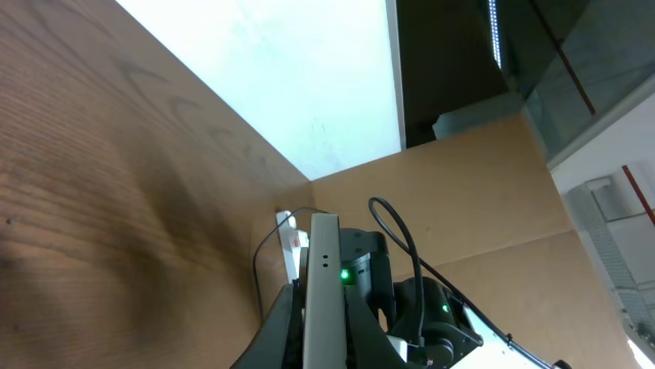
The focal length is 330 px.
measured depth of the spot at pixel (335, 155) ... 1092 mm
the spot at pixel (268, 198) vs the spot at pixel (81, 282) farther ... the spot at pixel (268, 198)
the spot at pixel (234, 133) vs the spot at pixel (479, 232) nearer ... the spot at pixel (234, 133)
the spot at pixel (335, 85) distance from lens ... 742 mm
distance from camera to the spot at pixel (565, 106) ... 2509 mm
